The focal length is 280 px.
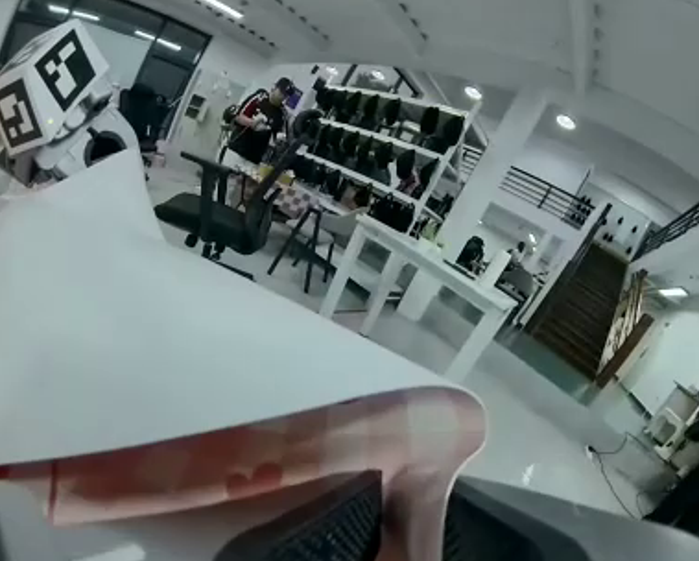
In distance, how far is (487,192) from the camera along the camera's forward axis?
92.49 inches

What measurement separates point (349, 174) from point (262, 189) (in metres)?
1.471

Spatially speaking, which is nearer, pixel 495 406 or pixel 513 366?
pixel 495 406

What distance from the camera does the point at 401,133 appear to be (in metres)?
2.490

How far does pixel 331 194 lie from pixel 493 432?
2.664m

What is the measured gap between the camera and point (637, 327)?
7.996 feet

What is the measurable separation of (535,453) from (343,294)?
201.5 cm

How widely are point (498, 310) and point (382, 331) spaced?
131.6 centimetres

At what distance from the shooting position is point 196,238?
156.7cm

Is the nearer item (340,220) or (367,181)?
(340,220)

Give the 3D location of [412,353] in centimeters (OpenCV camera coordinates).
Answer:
(46.7, 54.8, 201.9)

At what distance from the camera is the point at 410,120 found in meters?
2.457

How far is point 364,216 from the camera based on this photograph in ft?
4.443

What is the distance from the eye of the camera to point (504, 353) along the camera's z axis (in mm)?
2266

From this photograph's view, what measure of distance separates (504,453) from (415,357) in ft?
3.102

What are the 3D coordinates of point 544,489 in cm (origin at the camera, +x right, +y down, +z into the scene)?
(103.2, 112.7, 99.4)

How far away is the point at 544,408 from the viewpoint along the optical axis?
1.895 m

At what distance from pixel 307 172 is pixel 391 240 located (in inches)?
87.99

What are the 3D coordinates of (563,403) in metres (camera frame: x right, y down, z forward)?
(1.853, 1.031, 1.807)

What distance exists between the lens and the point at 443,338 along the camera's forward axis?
2.615 metres

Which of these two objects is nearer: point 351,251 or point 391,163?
point 351,251
